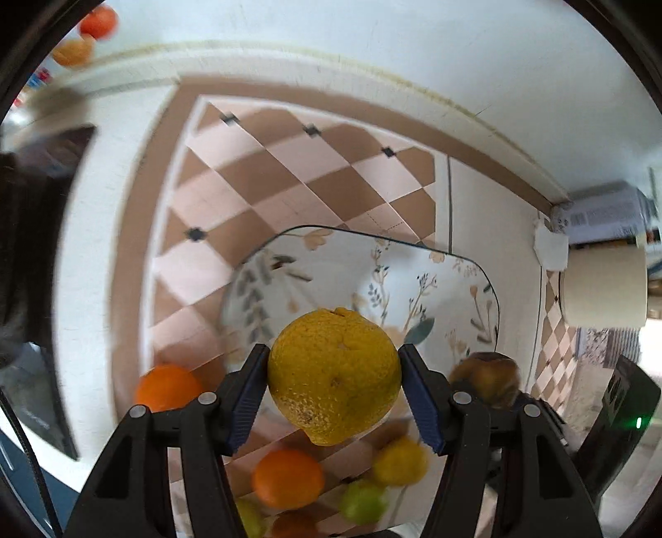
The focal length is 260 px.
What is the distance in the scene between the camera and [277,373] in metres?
0.102

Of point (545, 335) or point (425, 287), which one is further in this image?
point (545, 335)

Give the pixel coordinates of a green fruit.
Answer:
(362, 501)

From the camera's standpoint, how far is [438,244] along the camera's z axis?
0.247 metres

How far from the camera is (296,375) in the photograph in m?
0.097

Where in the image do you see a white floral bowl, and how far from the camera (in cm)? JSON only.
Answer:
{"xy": [372, 273], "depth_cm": 21.7}

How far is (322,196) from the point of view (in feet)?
0.714

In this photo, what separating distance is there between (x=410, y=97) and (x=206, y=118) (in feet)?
0.708

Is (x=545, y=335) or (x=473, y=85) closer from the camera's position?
(x=473, y=85)

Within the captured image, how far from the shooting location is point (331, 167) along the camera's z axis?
0.221 metres

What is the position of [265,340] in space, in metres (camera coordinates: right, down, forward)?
(-0.052, 0.046, 0.188)

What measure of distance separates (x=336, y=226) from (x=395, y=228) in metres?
0.059

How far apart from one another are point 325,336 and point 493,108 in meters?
0.312

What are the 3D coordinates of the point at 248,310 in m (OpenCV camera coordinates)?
(-0.062, 0.021, 0.179)

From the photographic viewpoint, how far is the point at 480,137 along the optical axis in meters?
0.249

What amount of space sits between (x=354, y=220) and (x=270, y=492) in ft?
0.831

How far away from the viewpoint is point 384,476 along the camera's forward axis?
0.192m

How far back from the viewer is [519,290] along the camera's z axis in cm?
28.4

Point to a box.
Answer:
[600, 215]

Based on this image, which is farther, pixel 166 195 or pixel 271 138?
pixel 271 138

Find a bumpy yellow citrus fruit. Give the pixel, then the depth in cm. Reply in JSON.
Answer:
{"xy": [334, 375], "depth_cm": 9.5}

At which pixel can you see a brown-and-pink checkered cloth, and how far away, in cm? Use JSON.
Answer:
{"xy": [290, 166], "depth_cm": 21.1}
